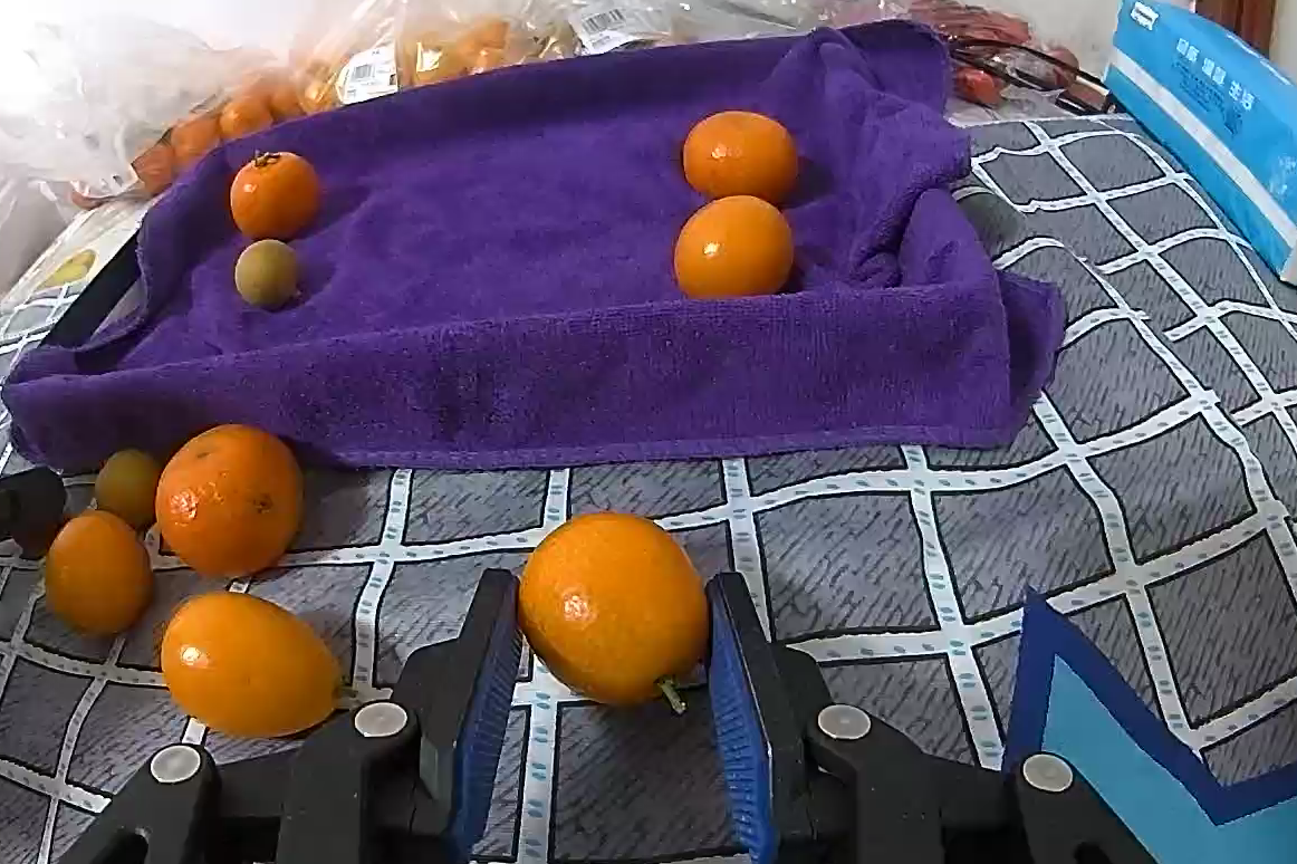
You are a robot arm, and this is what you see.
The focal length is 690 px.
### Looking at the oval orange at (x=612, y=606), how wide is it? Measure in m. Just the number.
0.031

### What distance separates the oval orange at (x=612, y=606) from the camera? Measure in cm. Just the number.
10.1

